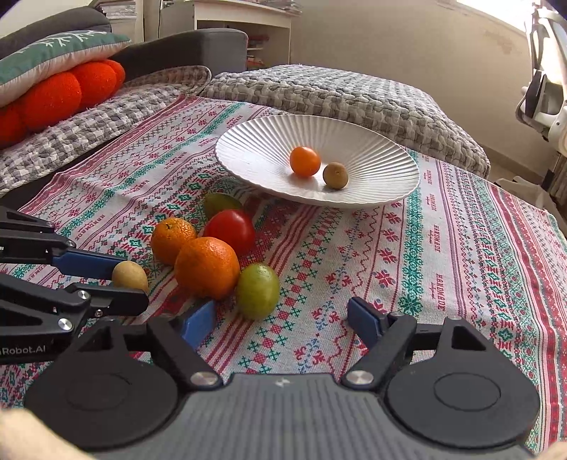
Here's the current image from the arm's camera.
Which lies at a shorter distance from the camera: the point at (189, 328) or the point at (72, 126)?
The point at (189, 328)
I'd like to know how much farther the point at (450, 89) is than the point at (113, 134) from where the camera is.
0.939 meters
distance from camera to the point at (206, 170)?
0.270 meters
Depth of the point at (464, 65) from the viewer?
1.142 meters
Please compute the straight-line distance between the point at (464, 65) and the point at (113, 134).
1.974 meters
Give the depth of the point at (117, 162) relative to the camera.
0.298 meters
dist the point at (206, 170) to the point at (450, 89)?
1.876 meters
